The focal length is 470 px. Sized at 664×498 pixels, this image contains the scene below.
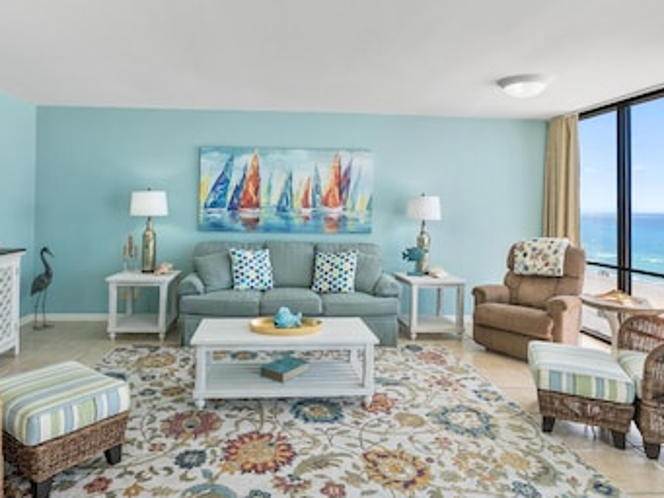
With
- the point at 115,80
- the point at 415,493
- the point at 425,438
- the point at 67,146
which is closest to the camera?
the point at 415,493

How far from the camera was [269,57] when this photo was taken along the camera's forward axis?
349cm

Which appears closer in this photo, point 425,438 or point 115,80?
point 425,438

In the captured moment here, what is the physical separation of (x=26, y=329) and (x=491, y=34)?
5.18 meters

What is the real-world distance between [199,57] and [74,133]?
256 centimetres

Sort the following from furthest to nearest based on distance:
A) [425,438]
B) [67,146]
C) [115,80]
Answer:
[67,146]
[115,80]
[425,438]

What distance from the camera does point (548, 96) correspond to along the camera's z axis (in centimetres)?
467

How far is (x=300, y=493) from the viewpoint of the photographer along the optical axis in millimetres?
2144

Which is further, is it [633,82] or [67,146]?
[67,146]

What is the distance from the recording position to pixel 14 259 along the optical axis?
13.0 ft

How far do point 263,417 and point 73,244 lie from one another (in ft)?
11.8

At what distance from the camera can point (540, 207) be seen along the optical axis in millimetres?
5959

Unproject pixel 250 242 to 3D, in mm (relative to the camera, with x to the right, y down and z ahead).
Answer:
(-969, -78, 5374)

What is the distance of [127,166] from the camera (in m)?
5.23

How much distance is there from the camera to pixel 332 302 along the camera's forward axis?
4.61m

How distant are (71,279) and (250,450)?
3821 millimetres

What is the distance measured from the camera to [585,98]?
4.74 metres

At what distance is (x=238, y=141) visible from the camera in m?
5.36

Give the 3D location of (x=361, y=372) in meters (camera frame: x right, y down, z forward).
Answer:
(0.19, 0.89, 3.39)

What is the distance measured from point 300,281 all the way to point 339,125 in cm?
188

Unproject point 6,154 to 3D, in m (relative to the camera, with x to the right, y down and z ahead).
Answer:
(-3.31, -0.96, 4.57)

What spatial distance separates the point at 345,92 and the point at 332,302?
2.04m

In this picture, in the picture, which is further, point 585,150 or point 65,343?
point 585,150
